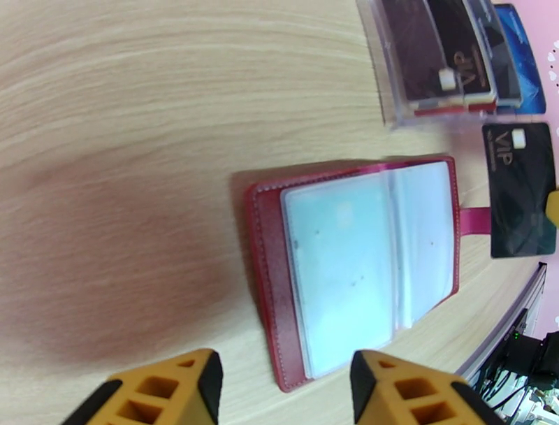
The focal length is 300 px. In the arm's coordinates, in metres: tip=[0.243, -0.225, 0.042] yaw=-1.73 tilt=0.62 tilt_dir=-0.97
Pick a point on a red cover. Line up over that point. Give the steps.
Red cover: at (266, 231)
Spot straight below the gripper: (246, 323)
Offset right in the image ≈ 0.006 m
Offset up in the image ≈ 0.041 m
Image right, in the arm's axes = (cos(yaw), sin(yaw)) = (cos(-1.73), sin(-1.73)) = (-0.159, -0.987)
Image up, in the arm's axes = (-sin(yaw), cos(yaw)) = (0.987, -0.159)
Move = offset right × image right + offset up × image up = 0.006 × (-0.159, -0.987) + 0.041 × (0.987, -0.159) = (0.040, -0.012) m
New position = tip + move = (0.243, -0.225) + (0.040, -0.012) = (0.283, -0.237) m
Length of the move = √(0.040² + (-0.012)²) = 0.042 m
Lined up before moving (within 0.02 m)? 0.042 ≥ 0.02, so no
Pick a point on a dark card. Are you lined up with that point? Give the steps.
Dark card: at (519, 152)
Spot straight below the gripper: (246, 323)
Offset right in the image ≈ 0.149 m
Offset up in the image ≈ 0.087 m
Image right, in the arm's axes = (cos(yaw), sin(yaw)) = (cos(-1.73), sin(-1.73)) = (-0.159, -0.987)
Image up, in the arm's axes = (-sin(yaw), cos(yaw)) = (0.987, -0.159)
Move = offset right × image right + offset up × image up = 0.149 × (-0.159, -0.987) + 0.087 × (0.987, -0.159) = (0.062, -0.161) m
New position = tip + move = (0.243, -0.225) + (0.062, -0.161) = (0.305, -0.386) m
Length of the move = √(0.062² + (-0.161)²) = 0.173 m
Lined up (within 0.02 m)? 0.173 ≥ 0.02, so no
